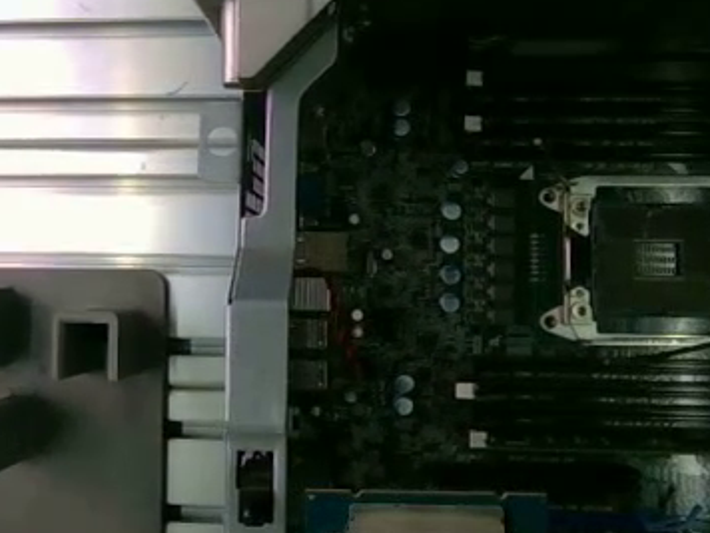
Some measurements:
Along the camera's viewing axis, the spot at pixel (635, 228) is three hundred forty-nine millimetres out.
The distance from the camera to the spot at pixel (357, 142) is three hundred fifty-seven millimetres.
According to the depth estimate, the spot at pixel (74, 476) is three hundred seventy-one millimetres from the camera.
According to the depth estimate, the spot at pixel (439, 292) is three hundred fifty-six millimetres from the camera.
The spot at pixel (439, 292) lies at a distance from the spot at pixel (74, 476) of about one hundred ninety-two millimetres.
